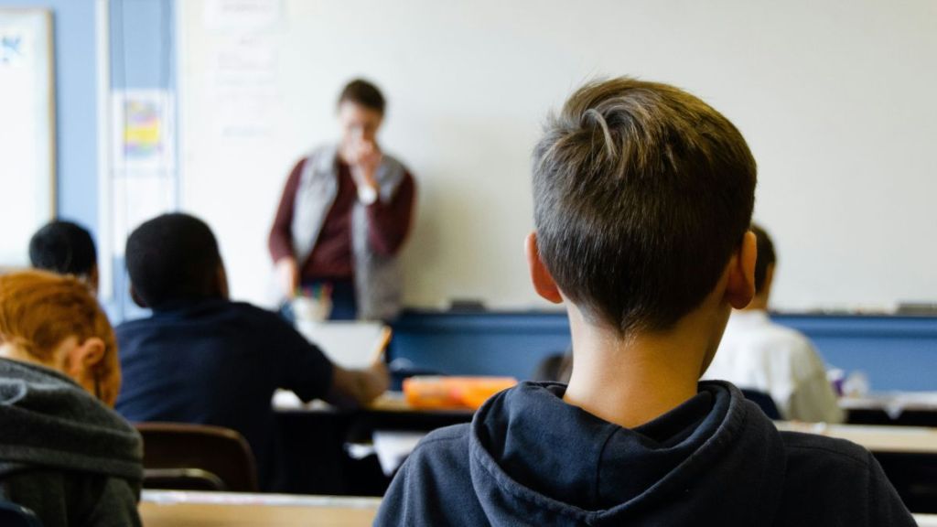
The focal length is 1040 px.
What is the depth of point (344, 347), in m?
3.359
